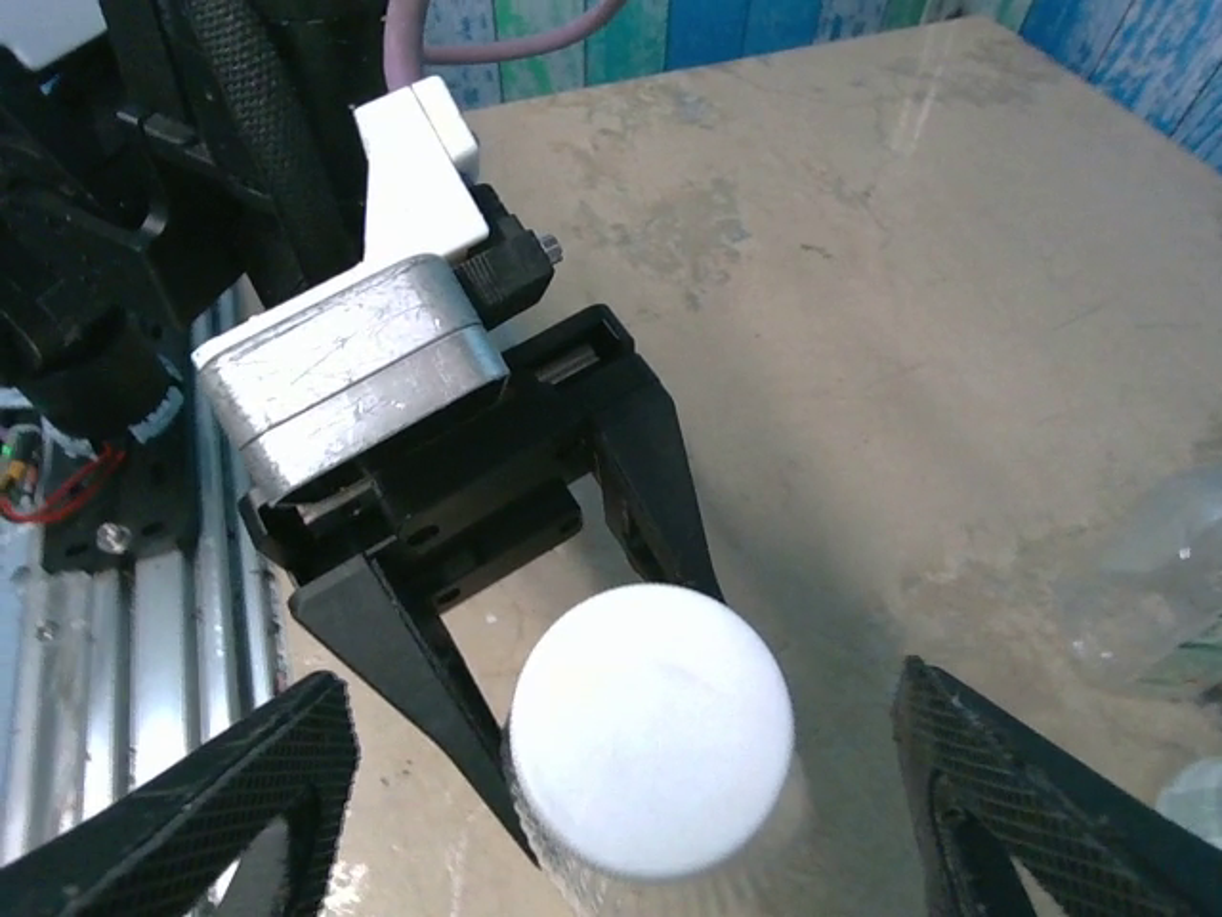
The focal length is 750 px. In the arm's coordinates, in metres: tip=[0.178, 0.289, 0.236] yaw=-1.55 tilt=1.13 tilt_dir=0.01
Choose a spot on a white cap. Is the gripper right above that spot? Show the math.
White cap: at (652, 715)
Going straight down, the gripper lands at: (622, 724)
Offset right in the picture ~ 0.004 m
Offset up in the picture ~ 0.001 m
Picture right, in the arm's axes = (cos(yaw), sin(yaw)) = (cos(-1.55), sin(-1.55)) = (0.021, -1.000)
Picture up, in the arm's axes = (-sin(yaw), cos(yaw)) = (1.000, 0.021)
Move = offset right * picture right + offset up * picture up = 0.004 * (0.021, -1.000) + 0.001 * (1.000, 0.021) = (0.001, -0.004) m
Goal = tip + move = (0.178, 0.289) + (0.001, -0.004) = (0.179, 0.285) m
Distance to move = sqrt(0.001**2 + (-0.004)**2) = 0.004 m
Lined up (within 0.02 m)? 0.004 < 0.02, so yes
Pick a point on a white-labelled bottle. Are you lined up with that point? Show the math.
White-labelled bottle: at (1138, 602)
Going straight down, the gripper lands at: (622, 724)
Offset right in the picture ~ 0.209 m
Offset up in the picture ~ 0.101 m
Picture right, in the arm's axes = (cos(yaw), sin(yaw)) = (cos(-1.55), sin(-1.55)) = (0.021, -1.000)
Picture up, in the arm's axes = (-sin(yaw), cos(yaw)) = (1.000, 0.021)
Move = offset right * picture right + offset up * picture up = 0.209 * (0.021, -1.000) + 0.101 * (1.000, 0.021) = (0.105, -0.207) m
Goal = tip + move = (0.178, 0.289) + (0.105, -0.207) = (0.283, 0.082) m
Distance to move = sqrt(0.105**2 + (-0.207)**2) = 0.232 m
Lined up (within 0.02 m)? 0.232 >= 0.02, so no
